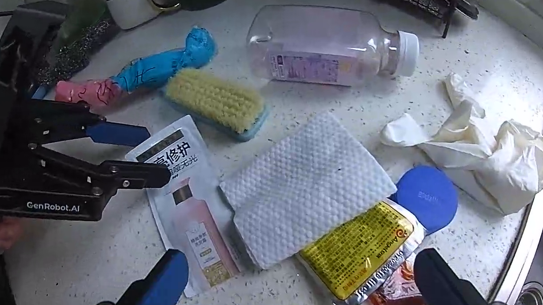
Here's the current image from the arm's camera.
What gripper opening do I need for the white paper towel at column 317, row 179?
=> 9.5 cm
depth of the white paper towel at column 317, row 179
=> 17.2 cm
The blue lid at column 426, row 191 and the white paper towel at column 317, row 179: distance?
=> 6.9 cm
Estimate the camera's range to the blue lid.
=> 15.4 cm
